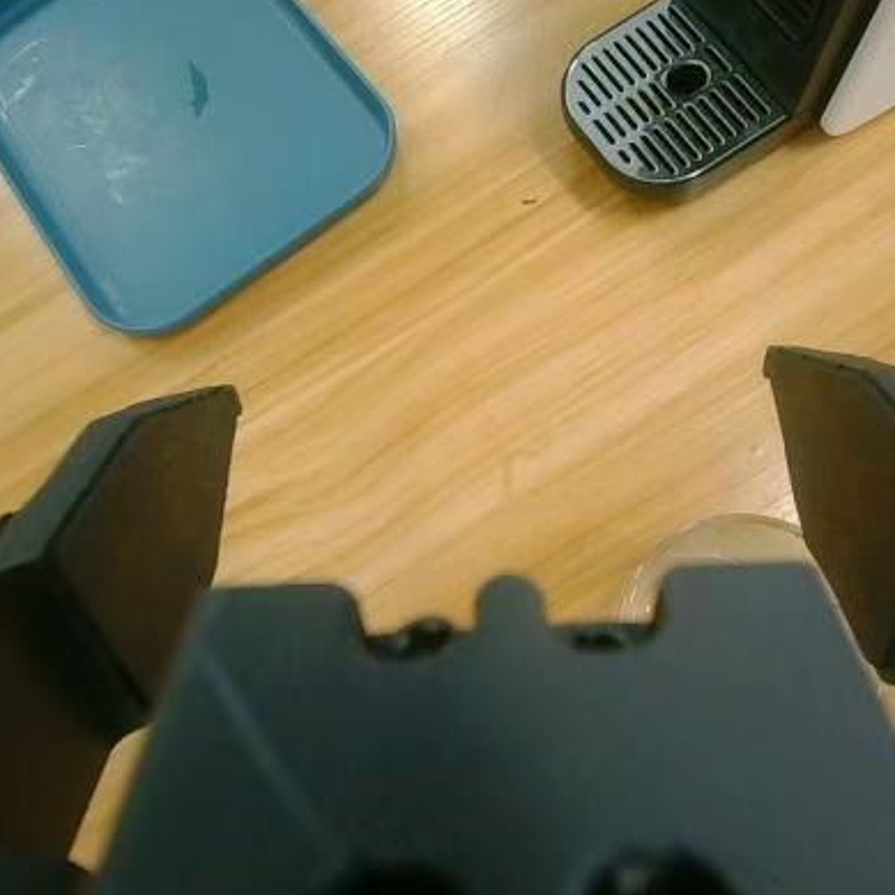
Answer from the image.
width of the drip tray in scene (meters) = 0.08
